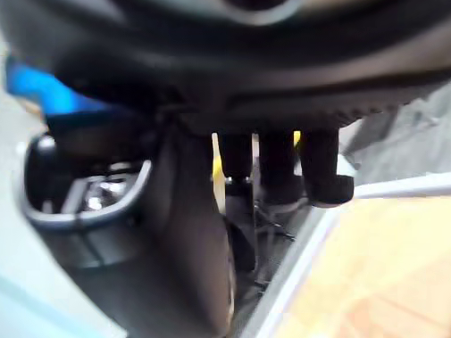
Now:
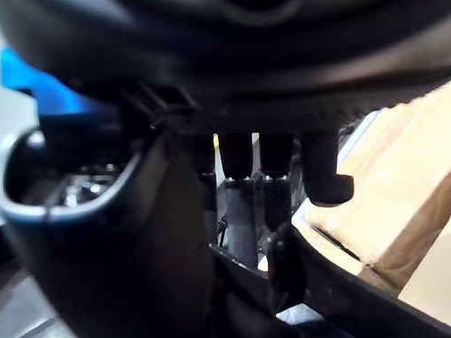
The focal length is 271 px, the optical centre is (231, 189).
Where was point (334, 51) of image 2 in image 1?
on the gripper
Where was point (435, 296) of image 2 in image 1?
out of view
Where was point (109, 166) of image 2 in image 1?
moved
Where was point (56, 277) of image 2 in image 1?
on the gripper
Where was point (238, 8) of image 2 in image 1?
on the gripper
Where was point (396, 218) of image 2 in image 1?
out of view
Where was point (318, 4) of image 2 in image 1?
on the gripper
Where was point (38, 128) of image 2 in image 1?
on the gripper
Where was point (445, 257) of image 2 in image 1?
out of view
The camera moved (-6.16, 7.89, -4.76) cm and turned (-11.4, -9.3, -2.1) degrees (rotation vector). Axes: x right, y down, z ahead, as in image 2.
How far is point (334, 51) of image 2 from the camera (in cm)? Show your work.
In image 1: it moves with the camera, so can't triangulate
Depth ≈ 4.8 cm
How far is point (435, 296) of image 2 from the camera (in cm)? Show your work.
In image 1: out of view, so can't triangulate
Depth ≈ 16.7 cm
